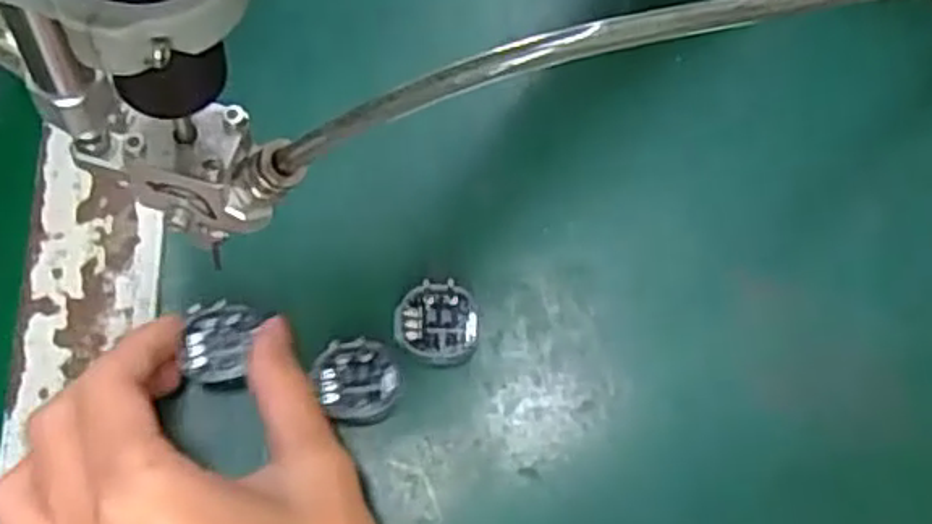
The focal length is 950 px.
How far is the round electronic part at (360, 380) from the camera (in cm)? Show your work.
Edges: (310, 376), (399, 376)
True span ≈ 3.0 cm
Span in the image = 399 - 310 = 89 px
Distance from the camera = focal length × true span / span in the image = 950 × 3.0 / 89 = 32.0 cm
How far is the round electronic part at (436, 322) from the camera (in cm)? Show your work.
Edges: (436, 280), (436, 365)
True span ≈ 2.9 cm
Span in the image = 365 - 280 = 85 px
Distance from the camera = focal length × true span / span in the image = 950 × 2.9 / 85 = 32.4 cm
